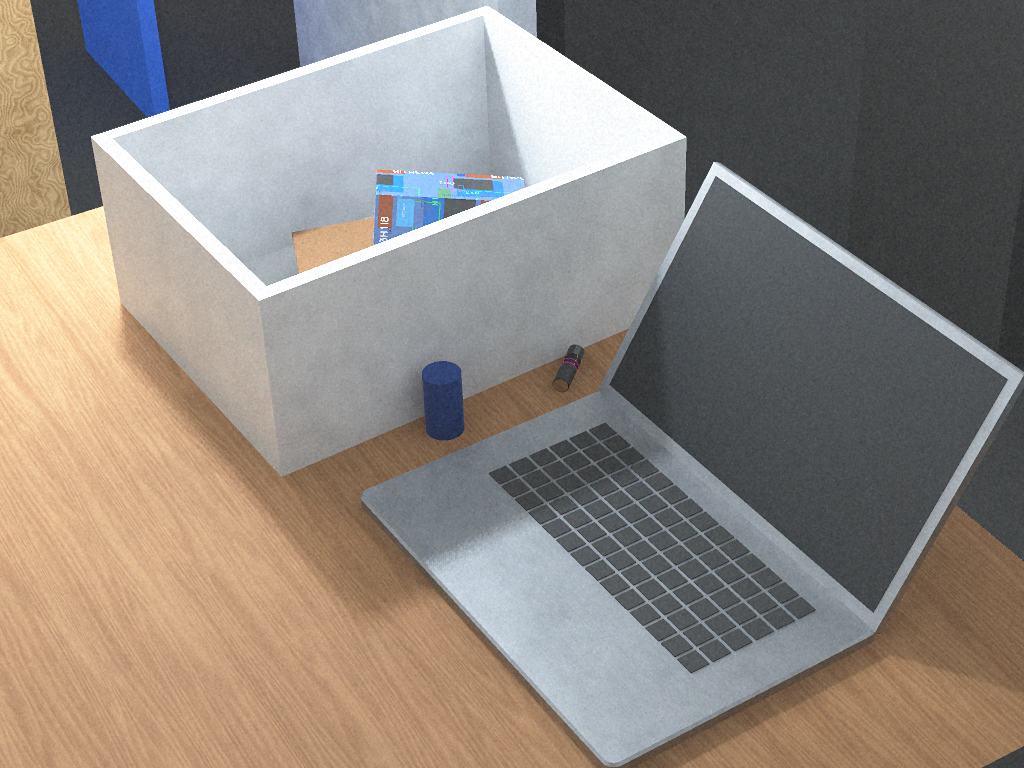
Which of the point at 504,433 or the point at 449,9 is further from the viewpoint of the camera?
the point at 449,9

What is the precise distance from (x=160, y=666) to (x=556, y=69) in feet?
2.15

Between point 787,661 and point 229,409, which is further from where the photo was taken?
point 229,409

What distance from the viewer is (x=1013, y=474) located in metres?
2.98

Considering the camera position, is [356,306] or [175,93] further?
[175,93]

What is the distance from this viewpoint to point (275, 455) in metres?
1.59

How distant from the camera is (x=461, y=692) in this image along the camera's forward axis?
140.2 cm

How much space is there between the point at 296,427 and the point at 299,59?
2.62m

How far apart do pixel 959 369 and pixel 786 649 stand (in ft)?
0.75

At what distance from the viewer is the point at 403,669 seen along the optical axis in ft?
4.66

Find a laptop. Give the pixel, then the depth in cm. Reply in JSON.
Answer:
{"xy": [712, 485], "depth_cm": 155.0}

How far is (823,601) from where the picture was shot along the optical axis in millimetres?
1447

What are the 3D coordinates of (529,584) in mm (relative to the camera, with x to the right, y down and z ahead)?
(13, 146, 1470)

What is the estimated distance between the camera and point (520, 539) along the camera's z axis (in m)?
1.51

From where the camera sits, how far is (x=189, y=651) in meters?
1.44

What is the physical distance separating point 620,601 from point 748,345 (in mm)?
231

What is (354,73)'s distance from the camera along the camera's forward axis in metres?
1.80

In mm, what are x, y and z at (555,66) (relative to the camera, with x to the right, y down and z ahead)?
(38, -280, 1775)
